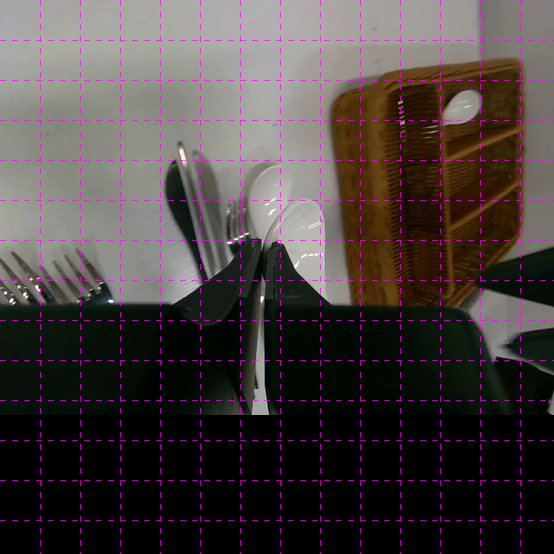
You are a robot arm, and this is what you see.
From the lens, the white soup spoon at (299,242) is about 159 mm away.
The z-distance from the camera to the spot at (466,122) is 517 mm.
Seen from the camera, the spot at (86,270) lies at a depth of 213 mm.
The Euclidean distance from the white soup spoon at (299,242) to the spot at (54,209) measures 150 mm.
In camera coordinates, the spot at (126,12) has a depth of 215 mm.
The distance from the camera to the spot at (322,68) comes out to 330 mm.
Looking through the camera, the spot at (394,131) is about 405 mm away.
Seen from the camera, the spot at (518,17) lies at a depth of 558 mm.
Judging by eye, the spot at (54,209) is 200 mm from the camera.
